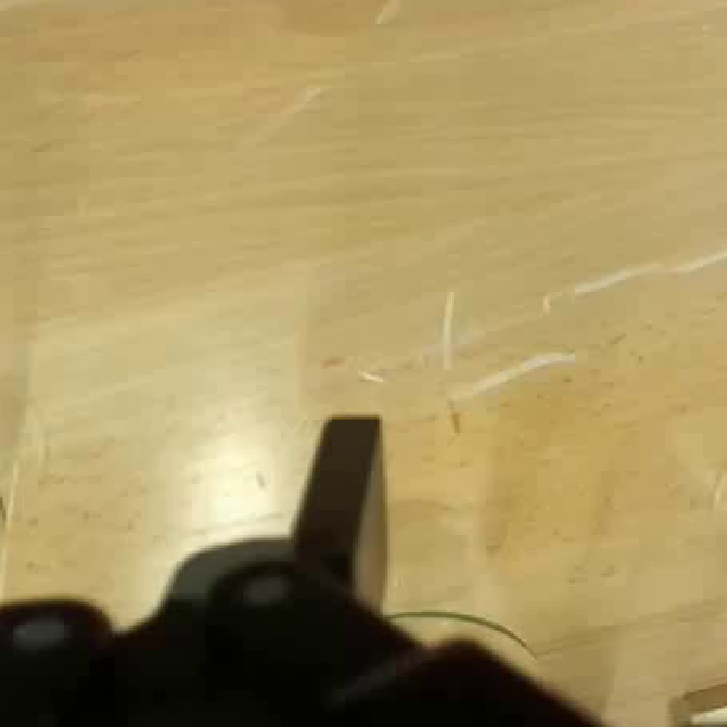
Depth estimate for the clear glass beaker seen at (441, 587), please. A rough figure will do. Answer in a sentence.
The clear glass beaker seen at (441, 587) has a depth from the camera of 417 millimeters.
